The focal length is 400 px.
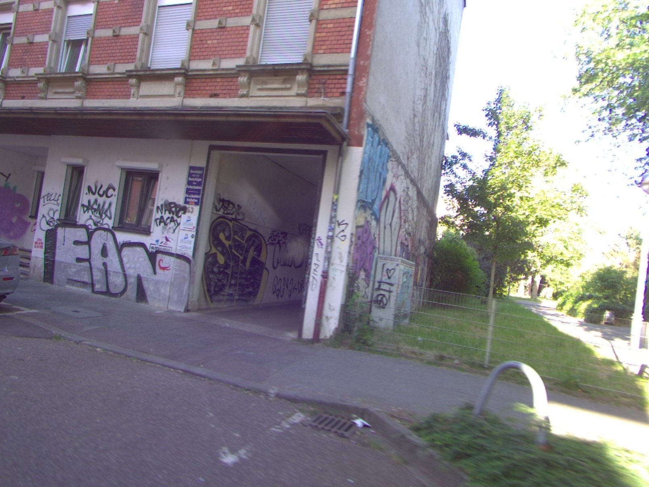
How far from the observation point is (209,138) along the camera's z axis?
8.13 m

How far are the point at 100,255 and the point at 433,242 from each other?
12560mm

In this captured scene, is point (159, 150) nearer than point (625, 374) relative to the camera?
No

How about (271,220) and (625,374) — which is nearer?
(625,374)

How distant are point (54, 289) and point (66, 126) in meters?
3.44

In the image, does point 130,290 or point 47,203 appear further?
point 47,203

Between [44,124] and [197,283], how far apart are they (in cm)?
486

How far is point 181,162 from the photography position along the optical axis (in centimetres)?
854

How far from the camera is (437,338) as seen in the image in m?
7.41

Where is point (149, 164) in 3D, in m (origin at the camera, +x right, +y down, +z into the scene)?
(-3.70, -1.60, 8.71)

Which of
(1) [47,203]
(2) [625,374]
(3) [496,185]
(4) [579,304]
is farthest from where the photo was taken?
(4) [579,304]

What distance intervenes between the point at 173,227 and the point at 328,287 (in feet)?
12.0

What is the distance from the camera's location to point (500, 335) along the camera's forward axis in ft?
33.8

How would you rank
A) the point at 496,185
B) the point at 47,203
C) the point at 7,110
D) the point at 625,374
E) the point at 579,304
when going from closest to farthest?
the point at 625,374 → the point at 7,110 → the point at 47,203 → the point at 496,185 → the point at 579,304

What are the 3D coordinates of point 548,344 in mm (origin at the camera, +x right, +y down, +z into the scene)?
(5511, 2394, 9542)

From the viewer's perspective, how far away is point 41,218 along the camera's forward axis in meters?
10.0

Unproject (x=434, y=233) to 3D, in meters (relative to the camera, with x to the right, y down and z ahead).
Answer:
(4.78, -0.41, 17.18)

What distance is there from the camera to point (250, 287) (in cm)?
1022

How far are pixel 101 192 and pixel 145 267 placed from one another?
7.03ft

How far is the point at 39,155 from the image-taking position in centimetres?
1152

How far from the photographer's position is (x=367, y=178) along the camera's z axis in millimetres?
7498

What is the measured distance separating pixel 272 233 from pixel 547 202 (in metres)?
10.9

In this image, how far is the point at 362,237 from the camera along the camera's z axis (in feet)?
25.2
